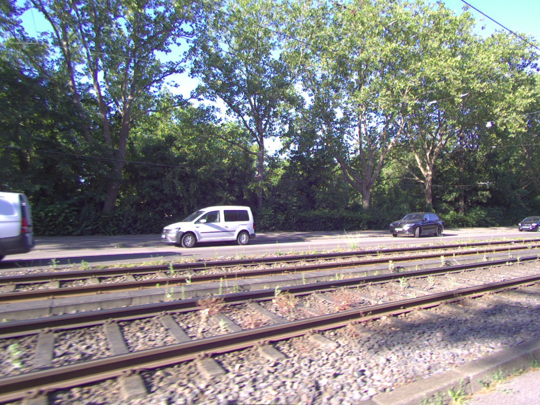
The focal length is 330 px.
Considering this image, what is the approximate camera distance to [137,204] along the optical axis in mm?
19600

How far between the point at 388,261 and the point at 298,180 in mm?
21127

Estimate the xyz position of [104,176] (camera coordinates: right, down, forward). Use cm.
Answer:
(-890, -137, 1779)

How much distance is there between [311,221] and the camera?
82.8ft

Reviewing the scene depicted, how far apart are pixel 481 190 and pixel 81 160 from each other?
38553 mm

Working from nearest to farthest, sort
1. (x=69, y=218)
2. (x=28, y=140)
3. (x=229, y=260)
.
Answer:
(x=229, y=260)
(x=69, y=218)
(x=28, y=140)

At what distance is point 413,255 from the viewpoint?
32.6 ft

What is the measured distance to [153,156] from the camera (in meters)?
20.7

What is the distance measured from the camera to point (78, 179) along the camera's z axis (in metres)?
17.3

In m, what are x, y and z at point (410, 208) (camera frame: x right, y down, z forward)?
(14.16, 0.61, 33.77)

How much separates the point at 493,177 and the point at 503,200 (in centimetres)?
300

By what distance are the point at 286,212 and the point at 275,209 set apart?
96 cm

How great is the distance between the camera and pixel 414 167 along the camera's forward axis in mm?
42907

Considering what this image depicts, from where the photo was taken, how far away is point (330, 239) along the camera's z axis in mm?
17611

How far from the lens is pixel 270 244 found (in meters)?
14.6

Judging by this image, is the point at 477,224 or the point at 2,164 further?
the point at 477,224

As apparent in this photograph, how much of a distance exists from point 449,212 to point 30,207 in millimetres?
36808

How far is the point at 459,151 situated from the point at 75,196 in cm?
3812

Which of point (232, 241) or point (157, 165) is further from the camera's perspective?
point (157, 165)

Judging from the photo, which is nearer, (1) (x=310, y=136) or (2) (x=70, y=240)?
(2) (x=70, y=240)

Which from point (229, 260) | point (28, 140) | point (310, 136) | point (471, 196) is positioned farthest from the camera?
point (471, 196)

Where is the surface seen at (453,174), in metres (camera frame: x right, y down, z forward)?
(20.06, -2.87, 36.64)

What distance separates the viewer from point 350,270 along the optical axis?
724cm
